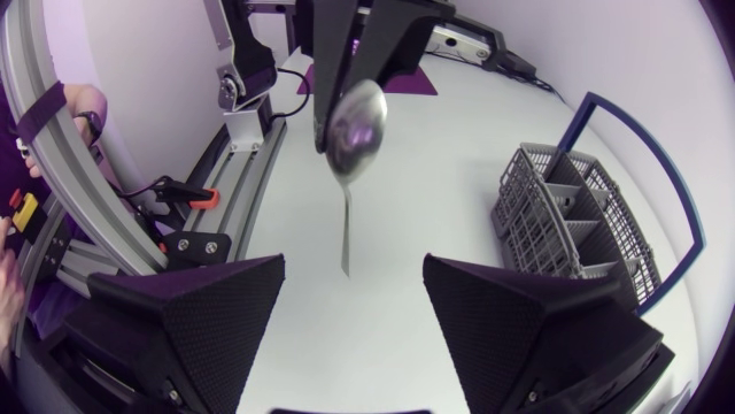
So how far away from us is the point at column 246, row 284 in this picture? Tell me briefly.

Depth: 7.4cm.

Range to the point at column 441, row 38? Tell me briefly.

I'd estimate 11.8cm.

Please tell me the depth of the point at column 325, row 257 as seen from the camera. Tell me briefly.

29.1cm.

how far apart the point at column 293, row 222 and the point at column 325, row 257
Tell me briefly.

They're about 6.7cm apart.

